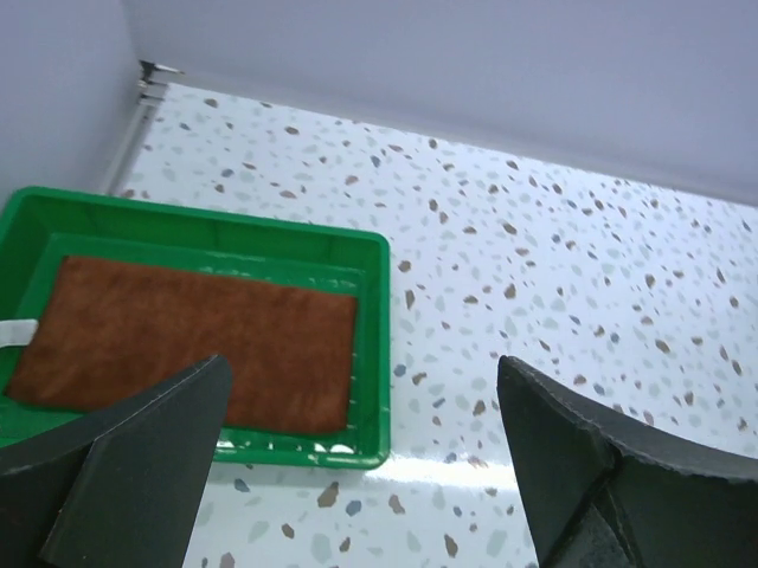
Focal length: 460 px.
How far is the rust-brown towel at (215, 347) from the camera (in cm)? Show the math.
Actual size ≈ 29.3 cm
Edges: (37, 329), (351, 362)
Apparent size = √((351 - 37)² + (362 - 329)²) = 316 px
Distance = focal length · actual size / apparent size = 460 · 29.3 / 316 = 42.7 cm
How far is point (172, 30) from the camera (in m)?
0.609
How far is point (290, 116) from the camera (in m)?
0.652
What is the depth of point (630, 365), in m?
0.577
